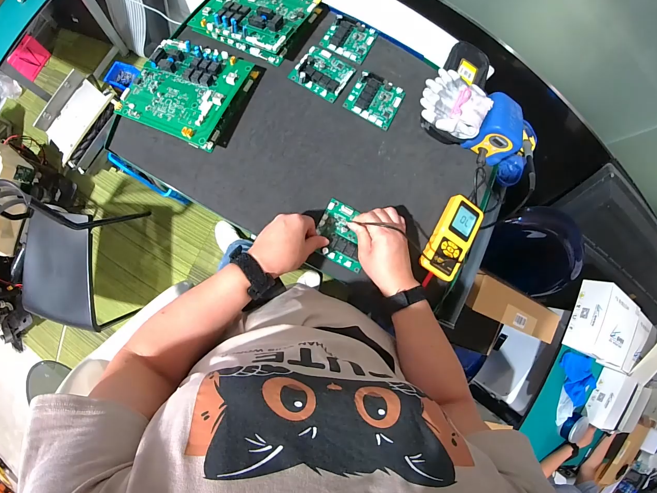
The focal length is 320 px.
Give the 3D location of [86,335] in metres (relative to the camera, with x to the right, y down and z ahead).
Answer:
(-1.155, 0.448, 1.165)

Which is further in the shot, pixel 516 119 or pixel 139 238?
pixel 139 238

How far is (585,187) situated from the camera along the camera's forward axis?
0.72 meters

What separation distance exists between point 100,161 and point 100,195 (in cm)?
23.3

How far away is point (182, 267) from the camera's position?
4.177 feet

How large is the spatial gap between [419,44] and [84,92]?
3.889 feet

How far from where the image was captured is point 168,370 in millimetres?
292

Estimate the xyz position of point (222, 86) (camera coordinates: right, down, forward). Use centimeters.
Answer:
(-17.2, -25.7, 44.9)

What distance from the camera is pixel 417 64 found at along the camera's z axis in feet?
1.78

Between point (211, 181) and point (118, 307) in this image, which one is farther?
point (118, 307)

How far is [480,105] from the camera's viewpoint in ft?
1.52

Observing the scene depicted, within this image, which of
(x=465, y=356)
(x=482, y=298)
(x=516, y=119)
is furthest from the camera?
(x=465, y=356)

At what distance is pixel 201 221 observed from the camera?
1.28m

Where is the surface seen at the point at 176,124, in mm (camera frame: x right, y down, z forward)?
(-241, -190, 437)

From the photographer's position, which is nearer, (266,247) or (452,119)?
(266,247)

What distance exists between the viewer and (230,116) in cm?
48.5

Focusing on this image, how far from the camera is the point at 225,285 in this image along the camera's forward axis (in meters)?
0.35

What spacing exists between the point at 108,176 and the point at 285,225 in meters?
1.28

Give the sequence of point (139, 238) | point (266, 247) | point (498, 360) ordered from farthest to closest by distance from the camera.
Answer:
point (139, 238) → point (498, 360) → point (266, 247)

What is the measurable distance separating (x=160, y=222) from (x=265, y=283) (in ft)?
3.63

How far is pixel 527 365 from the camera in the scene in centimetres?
93.8

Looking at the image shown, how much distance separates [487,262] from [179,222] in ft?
4.03

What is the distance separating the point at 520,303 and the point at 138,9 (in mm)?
1741
